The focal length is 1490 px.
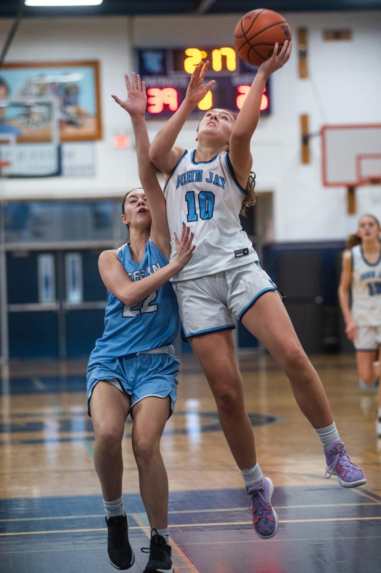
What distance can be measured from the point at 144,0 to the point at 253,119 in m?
19.7

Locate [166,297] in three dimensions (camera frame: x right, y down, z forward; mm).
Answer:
(-107, 51, 6769)

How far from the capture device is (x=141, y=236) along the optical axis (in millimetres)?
7070

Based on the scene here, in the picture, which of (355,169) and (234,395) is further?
(355,169)

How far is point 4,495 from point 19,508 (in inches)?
24.8

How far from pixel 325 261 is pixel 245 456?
2072 cm

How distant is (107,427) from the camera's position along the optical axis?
19.6ft

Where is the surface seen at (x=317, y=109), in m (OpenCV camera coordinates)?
(2.37, -3.30, 27.66)

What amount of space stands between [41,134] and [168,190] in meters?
19.4

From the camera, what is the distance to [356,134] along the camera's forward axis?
2561 cm

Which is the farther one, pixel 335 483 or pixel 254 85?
pixel 335 483

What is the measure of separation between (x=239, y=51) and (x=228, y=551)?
2307 millimetres

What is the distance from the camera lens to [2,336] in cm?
2796

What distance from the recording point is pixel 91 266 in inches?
1113

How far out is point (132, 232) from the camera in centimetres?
706

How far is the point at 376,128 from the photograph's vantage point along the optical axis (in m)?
25.7

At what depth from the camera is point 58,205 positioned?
92.2 ft

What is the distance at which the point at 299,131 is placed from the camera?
27569mm

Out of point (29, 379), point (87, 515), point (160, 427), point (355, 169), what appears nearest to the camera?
point (160, 427)

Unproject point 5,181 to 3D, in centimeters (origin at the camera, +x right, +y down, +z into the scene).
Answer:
(-333, -189, 2683)

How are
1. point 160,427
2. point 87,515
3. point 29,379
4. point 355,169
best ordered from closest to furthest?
point 160,427
point 87,515
point 29,379
point 355,169

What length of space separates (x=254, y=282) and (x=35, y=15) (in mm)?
20441

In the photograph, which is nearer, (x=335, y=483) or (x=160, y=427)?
(x=160, y=427)
